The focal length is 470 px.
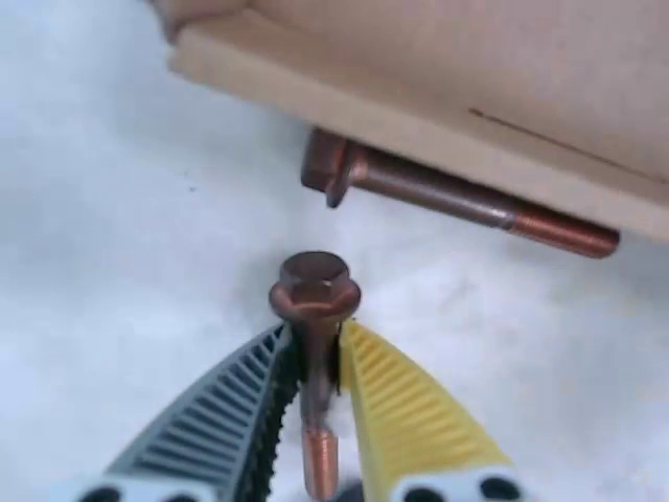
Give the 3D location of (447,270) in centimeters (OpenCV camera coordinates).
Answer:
(3.2, 0.6, 12.3)

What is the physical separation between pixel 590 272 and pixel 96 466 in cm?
16.6

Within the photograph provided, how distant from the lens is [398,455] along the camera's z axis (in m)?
0.084

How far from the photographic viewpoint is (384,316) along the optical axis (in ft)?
0.424

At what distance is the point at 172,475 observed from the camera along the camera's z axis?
78 mm

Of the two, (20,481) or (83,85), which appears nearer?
(83,85)

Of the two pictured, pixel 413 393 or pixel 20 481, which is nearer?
pixel 413 393

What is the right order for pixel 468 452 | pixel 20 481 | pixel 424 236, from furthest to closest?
pixel 20 481, pixel 424 236, pixel 468 452

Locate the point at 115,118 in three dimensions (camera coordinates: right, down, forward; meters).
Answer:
(-0.045, -0.027, 0.104)

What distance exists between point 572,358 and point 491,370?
2.3 centimetres

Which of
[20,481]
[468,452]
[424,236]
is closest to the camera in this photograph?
[468,452]

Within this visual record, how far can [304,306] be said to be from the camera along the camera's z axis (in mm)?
109

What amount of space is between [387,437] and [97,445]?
0.114 m

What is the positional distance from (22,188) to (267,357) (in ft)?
0.229

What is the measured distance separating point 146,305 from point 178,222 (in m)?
0.028

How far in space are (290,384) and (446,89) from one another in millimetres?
74

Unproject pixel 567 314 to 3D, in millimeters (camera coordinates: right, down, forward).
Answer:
(66, 19, 130)

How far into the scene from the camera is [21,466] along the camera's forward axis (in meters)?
0.163

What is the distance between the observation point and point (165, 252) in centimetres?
12.0

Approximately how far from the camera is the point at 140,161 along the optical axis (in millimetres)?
108

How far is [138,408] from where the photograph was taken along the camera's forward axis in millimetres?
147

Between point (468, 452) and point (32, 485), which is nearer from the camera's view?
point (468, 452)

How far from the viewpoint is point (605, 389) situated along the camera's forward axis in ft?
0.462
